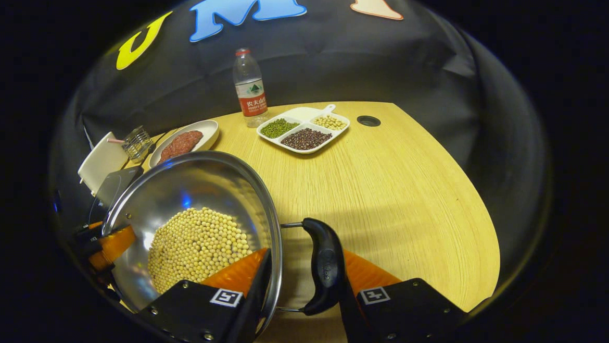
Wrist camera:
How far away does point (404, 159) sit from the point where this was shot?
Approximately 0.243 meters
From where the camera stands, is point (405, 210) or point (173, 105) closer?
Point (405, 210)
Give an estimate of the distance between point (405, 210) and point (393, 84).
Approximately 0.447 meters
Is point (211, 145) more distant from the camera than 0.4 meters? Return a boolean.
False
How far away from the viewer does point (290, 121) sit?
Approximately 0.355 meters
